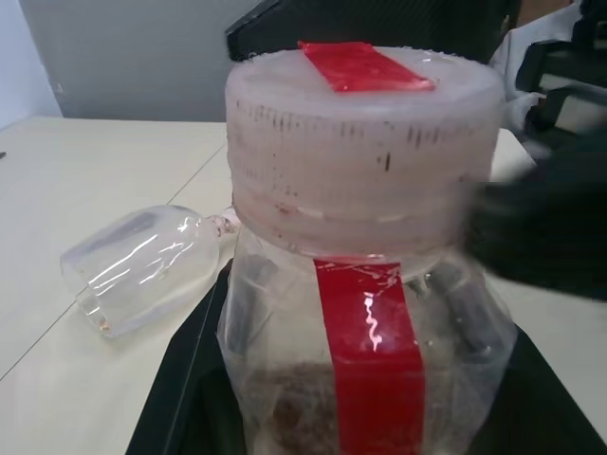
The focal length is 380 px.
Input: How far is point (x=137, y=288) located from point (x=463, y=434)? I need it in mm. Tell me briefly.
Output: The actual distance between point (x=137, y=288) and point (x=463, y=434) is close to 208 millimetres.
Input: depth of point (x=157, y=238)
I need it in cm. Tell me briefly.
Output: The camera sees point (x=157, y=238) at a depth of 23.9 centimetres.
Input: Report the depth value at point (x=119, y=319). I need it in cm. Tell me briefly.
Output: The z-distance from the camera to point (x=119, y=319) is 22.1 centimetres.
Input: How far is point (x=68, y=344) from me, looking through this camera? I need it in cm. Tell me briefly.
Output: Relative to the camera, point (x=68, y=344) sits at a depth of 24.1 centimetres.
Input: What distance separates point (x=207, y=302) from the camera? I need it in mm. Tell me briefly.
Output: From where the picture was taken, point (x=207, y=302) is about 70 millimetres away.
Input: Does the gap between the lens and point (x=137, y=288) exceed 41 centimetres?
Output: no
